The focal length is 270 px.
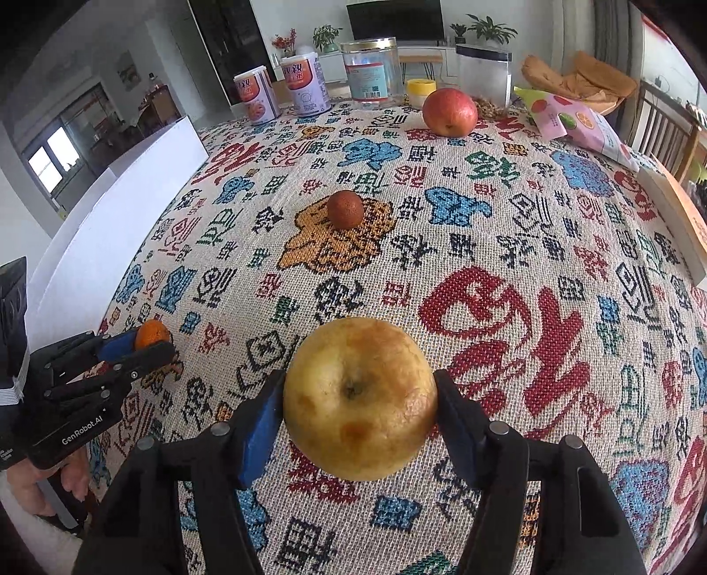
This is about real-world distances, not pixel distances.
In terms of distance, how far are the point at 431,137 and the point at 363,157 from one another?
0.311 ft

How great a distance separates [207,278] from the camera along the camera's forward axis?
22.2cm

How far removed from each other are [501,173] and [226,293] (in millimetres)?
286

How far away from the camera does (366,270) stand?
0.192 m

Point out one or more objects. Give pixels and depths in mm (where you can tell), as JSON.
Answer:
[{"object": "small dark brown round fruit", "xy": [346, 210], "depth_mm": 196}, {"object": "small yellow cup", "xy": [421, 91], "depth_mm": 315}, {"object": "clear plastic jar", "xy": [372, 73]}, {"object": "red apple", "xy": [450, 112], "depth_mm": 237}, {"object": "counter", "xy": [507, 247], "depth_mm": 177}]

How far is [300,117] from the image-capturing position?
1.308ft

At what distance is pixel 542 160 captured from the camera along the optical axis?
0.768 feet

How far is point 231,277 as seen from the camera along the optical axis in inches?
8.39

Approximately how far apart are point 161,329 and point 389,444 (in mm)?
175

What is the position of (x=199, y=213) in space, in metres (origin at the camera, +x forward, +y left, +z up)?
(0.289, 0.201, 0.115)

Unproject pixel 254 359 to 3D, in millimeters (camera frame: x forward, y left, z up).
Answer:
(171, 69, -37)

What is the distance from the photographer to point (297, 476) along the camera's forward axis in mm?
128

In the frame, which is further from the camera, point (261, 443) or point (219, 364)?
point (219, 364)

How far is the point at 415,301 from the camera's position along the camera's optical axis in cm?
17.3

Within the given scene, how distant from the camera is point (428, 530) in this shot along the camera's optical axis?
0.332 feet

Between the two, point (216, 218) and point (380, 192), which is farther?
point (216, 218)

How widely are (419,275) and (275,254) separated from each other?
11.8 centimetres

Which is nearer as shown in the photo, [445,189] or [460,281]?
[460,281]
